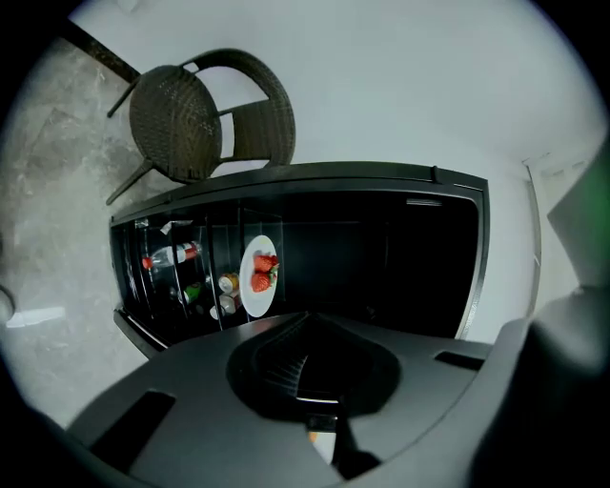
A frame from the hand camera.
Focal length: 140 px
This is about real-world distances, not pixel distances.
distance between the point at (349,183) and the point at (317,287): 381mm
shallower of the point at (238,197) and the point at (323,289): the point at (238,197)
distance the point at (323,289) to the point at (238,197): 388mm
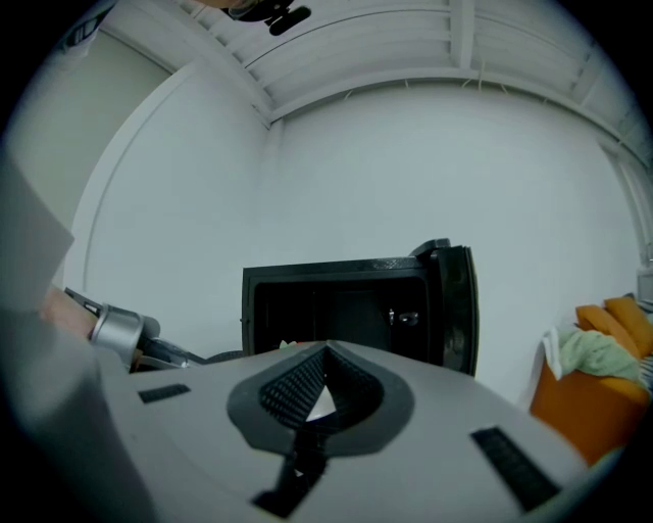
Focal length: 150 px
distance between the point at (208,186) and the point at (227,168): 229mm
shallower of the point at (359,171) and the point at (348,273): the point at (348,273)
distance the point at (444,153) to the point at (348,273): 1133mm
